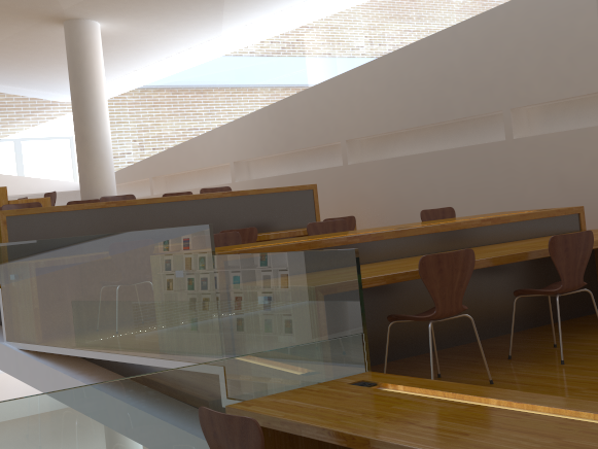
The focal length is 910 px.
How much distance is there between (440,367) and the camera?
526 cm

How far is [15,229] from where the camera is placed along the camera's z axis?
7127 mm

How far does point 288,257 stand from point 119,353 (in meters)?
1.82

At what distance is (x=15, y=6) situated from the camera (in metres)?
10.0

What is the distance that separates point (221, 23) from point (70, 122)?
17.3ft

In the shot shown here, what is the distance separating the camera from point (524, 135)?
317 inches

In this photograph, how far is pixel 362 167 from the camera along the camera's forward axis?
953cm

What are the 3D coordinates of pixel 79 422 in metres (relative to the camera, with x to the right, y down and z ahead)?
(-0.82, 0.74, 3.37)

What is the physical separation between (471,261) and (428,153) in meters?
4.22

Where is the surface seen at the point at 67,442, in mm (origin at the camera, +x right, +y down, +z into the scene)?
(-856, 805, 3347)

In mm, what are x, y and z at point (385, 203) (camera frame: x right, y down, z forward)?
(870, -215, 9309)

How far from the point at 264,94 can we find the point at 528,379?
22.7 ft

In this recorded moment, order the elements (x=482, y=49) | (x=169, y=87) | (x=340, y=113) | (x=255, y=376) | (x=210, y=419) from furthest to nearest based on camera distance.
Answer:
(x=169, y=87)
(x=340, y=113)
(x=482, y=49)
(x=255, y=376)
(x=210, y=419)

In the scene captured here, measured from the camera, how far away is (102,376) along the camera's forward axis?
6193 millimetres

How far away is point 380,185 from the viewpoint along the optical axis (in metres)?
9.35

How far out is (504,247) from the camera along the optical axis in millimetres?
5789

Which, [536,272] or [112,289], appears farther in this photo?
[536,272]

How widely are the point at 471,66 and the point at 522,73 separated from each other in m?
0.56

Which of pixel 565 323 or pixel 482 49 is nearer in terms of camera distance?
pixel 565 323

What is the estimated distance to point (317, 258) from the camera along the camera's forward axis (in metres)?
4.27

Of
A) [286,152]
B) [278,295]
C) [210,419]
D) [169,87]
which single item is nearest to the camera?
[210,419]

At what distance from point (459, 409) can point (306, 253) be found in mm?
1330

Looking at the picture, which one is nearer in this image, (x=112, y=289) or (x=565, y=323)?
(x=112, y=289)
